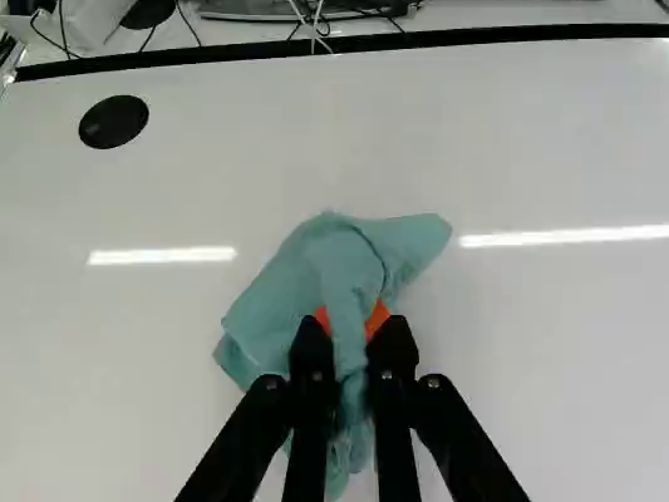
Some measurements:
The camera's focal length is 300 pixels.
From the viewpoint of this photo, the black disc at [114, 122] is 40.4 cm away.
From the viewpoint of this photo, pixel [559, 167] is 33.3 cm away.
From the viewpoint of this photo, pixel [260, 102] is 40.3 cm away.
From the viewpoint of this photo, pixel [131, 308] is 30.7 cm away.
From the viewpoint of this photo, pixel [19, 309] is 31.4 cm away.
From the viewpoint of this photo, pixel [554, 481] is 22.5 cm away.
